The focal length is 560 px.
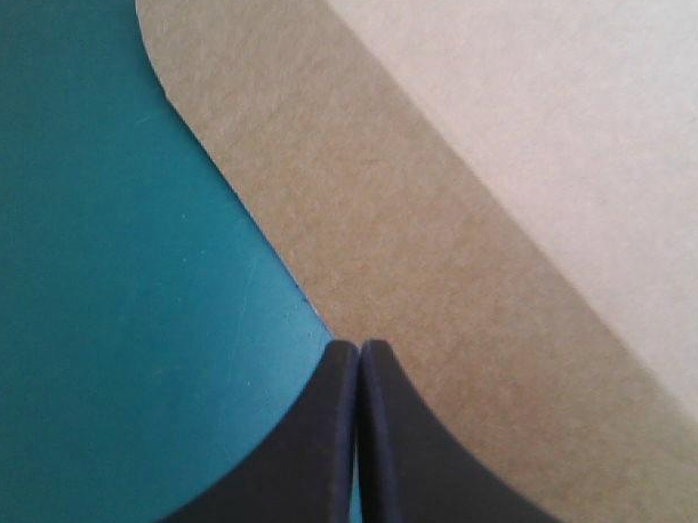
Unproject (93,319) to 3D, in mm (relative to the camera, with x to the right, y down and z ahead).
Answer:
(-125, 28, 280)

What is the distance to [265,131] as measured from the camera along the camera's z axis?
28.4cm

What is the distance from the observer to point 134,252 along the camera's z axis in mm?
287

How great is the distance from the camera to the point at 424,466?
0.076 metres

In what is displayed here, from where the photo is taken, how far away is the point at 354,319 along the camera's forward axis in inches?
10.29

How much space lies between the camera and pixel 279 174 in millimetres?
280

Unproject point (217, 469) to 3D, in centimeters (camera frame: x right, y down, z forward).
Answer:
(-5.8, 9.2, 25.8)

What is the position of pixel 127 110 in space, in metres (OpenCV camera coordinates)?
(-0.122, -0.083, 0.309)

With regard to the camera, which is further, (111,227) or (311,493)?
(111,227)

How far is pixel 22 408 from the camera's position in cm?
27.5

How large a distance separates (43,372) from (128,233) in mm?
77

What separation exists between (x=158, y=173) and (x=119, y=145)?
2.9 cm

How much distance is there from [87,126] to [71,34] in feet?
0.205

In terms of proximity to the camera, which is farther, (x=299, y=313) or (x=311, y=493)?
(x=299, y=313)

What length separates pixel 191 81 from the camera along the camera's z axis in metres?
0.302

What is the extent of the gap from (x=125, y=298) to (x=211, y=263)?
4.6 centimetres

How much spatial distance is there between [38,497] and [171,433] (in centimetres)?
6.7

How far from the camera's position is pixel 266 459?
7.6cm

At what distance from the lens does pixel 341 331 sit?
0.264 metres

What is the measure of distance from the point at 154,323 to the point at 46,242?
76mm

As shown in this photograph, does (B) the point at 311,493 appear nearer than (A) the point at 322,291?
Yes
